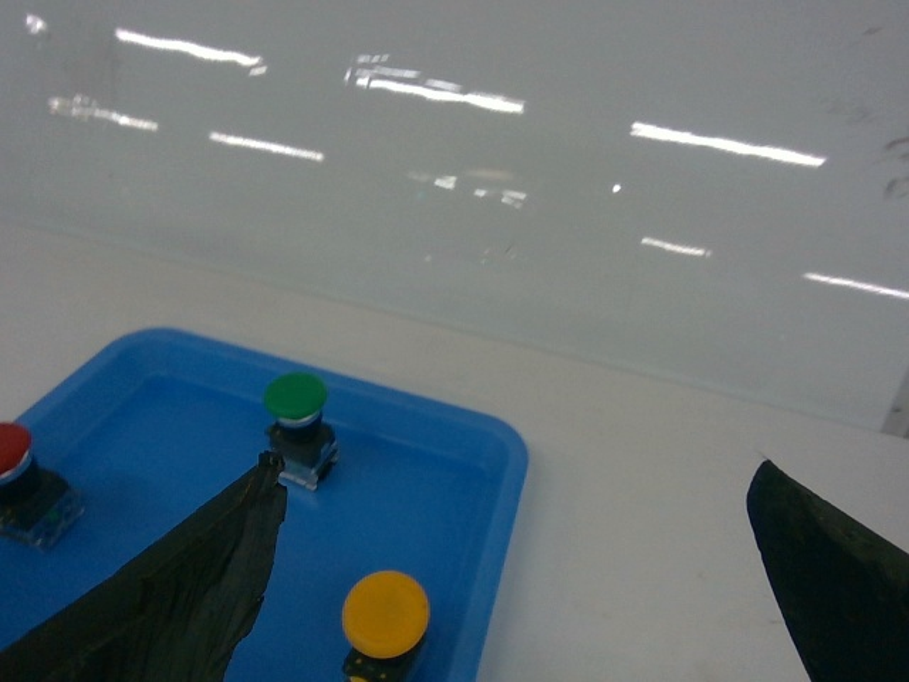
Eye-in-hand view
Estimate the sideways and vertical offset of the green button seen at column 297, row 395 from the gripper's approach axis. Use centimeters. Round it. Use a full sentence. In the gripper's frame, pointing the fingers straight at the green button seen at column 297, row 395 calls for a shift of 11 centimeters left and 13 centimeters down.
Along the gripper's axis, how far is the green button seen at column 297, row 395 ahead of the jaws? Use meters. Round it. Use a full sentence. Moving straight along its axis, the tool tip reaches the level of the green button seen at column 297, row 395 after 0.21 meters.
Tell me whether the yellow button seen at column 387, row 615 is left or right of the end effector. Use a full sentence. The yellow button seen at column 387, row 615 is positioned to the gripper's left.
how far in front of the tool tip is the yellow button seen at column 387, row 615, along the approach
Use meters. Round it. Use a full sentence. The remaining forward travel before the fingers are even with the yellow button seen at column 387, row 615 is 0.09 meters.
